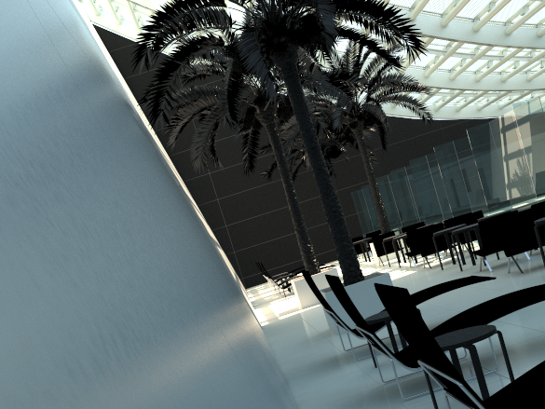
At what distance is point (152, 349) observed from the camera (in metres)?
1.22

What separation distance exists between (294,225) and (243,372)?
15.4 metres

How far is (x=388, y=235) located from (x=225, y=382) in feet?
74.1

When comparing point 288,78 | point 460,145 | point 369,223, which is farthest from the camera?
point 369,223

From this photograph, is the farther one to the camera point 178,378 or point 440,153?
point 440,153

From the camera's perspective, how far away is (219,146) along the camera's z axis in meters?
37.3

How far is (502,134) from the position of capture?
17386 mm

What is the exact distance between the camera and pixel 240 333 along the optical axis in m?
4.70

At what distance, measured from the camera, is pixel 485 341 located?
26.4 feet

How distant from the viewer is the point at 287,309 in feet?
62.3

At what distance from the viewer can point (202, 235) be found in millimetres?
10252

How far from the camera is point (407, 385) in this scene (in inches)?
280

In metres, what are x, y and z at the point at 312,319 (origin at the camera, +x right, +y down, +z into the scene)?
(0.76, 2.14, 15.20)

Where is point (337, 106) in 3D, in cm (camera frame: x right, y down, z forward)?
(207, -303, 2686)

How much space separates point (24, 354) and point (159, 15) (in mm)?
12190

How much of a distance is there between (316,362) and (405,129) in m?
28.8

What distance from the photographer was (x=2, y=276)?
682 mm

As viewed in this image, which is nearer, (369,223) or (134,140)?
(134,140)

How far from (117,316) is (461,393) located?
3695 mm

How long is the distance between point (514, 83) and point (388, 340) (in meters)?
23.5

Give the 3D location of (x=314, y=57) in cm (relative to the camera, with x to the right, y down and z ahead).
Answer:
(73, -252, 1491)

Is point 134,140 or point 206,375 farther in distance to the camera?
point 134,140

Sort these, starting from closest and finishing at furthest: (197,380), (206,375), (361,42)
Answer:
1. (197,380)
2. (206,375)
3. (361,42)
